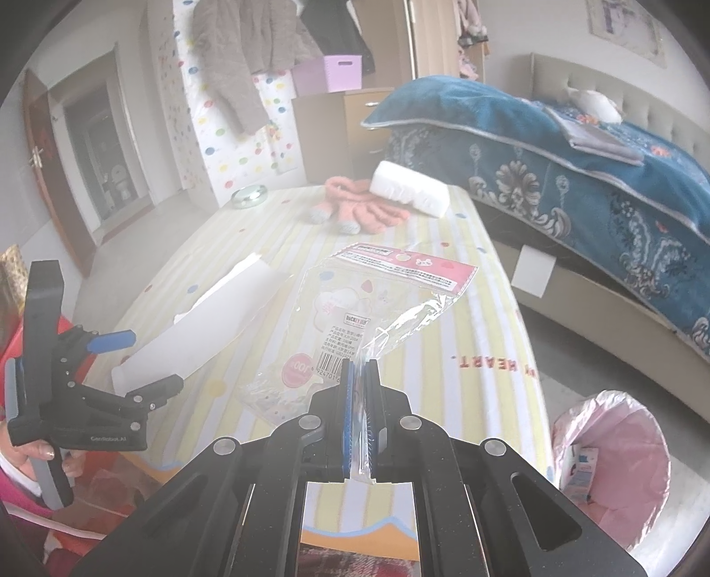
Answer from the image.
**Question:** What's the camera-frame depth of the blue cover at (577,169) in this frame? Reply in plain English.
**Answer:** Its depth is about 11.7 inches.

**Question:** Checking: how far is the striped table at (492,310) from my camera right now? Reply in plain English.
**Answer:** Depth: 8.6 inches.

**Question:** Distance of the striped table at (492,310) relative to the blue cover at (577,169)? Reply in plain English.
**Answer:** It comes to 13.2 inches.

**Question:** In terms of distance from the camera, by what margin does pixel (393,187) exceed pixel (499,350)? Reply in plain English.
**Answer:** by 5.2 inches

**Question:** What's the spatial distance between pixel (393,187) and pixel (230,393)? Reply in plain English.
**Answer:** About 11.3 inches.

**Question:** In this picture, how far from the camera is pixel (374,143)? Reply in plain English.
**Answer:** About 52.6 inches.

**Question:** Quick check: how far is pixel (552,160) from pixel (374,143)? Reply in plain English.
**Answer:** About 48.0 inches apart.

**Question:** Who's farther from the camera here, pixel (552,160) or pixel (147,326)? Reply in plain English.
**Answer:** My answer is pixel (552,160).

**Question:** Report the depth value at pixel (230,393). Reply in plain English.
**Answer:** I'd say 7.0 inches.

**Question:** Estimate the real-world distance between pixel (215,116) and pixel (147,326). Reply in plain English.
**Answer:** Around 53.3 inches.

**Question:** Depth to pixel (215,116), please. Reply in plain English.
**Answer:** Approximately 40.6 inches.

